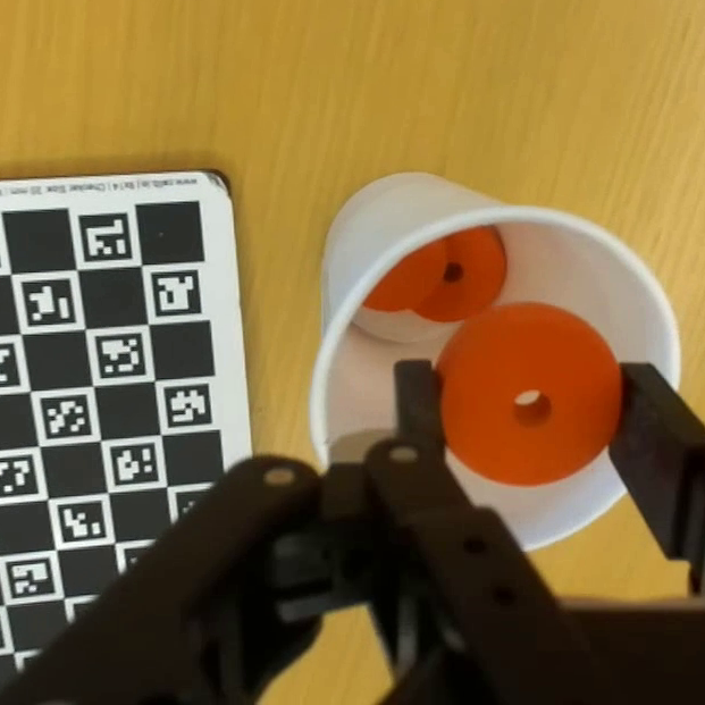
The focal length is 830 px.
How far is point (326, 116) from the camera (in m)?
0.269
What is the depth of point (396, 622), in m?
0.111
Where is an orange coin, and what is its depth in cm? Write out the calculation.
Position in the image: (509, 341)
Endpoints: (522, 303), (540, 485)
Apparent size = sqrt((540 - 522)**2 + (485 - 303)**2) = 183 px
Physical size ~ 3.7 cm
Depth = focal length * physical size / apparent size = 830 * 3.7 / 183 = 16.8 cm
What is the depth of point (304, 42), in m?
0.260
